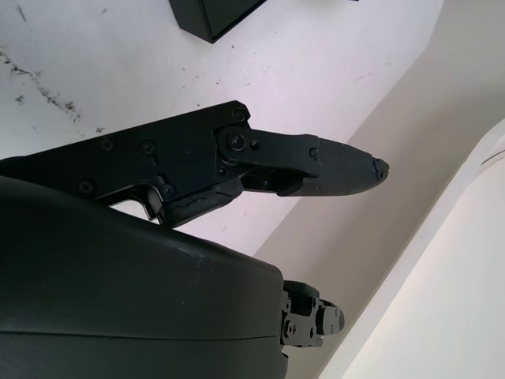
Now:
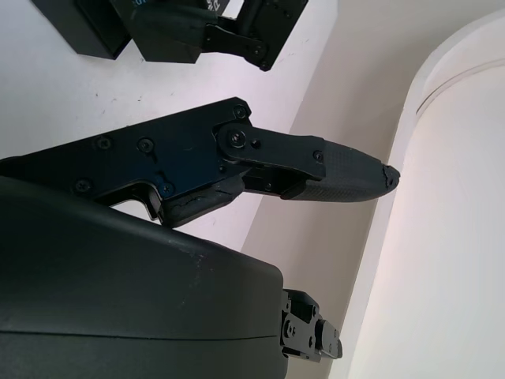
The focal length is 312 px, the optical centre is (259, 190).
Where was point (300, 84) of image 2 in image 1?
[368, 103]
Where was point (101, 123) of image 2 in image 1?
[179, 95]
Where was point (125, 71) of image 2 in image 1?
[216, 53]
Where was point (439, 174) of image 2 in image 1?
[484, 236]
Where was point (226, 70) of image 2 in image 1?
[304, 74]
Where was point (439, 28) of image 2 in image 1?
out of view
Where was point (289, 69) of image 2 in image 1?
[363, 86]
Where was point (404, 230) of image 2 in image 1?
[428, 279]
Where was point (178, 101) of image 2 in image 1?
[252, 92]
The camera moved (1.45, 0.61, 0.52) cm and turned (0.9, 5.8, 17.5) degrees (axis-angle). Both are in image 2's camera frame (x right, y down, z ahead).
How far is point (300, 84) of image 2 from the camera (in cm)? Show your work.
Match in image 1: (368, 103)
Lens distortion: small
With the camera's turn undone = (368, 103) rotated by (-0.9, -5.8, -17.5) degrees = (305, 87)
Parallax in x = 305 - 300 = 5 px, too small to triangulate
Estimated depth: about 75.8 cm
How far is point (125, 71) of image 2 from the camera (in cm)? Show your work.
Match in image 1: (216, 53)
Lens distortion: small
With the camera's turn undone = (216, 53) rotated by (-0.9, -5.8, -17.5) degrees = (144, 80)
Parallax in x = 144 - 125 = 19 px
Pixels from centre = 144 - 259 = -115 px
Depth = (focal length * move right - pixels from centre * move ahead) / parallax = (312 * 1.45 - (-115) * 0.52) / 19 = (452.4 - (-59.8)) / 19 = 512.2 / 19 = 27.0 cm
